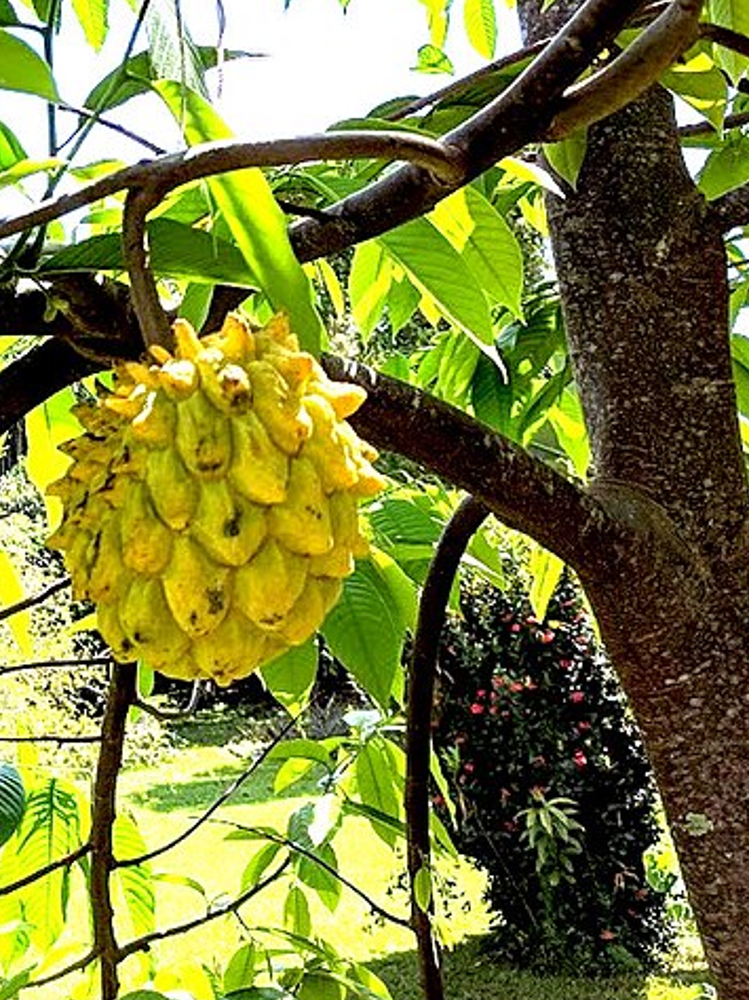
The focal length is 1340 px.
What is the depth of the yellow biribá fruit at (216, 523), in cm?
55.7
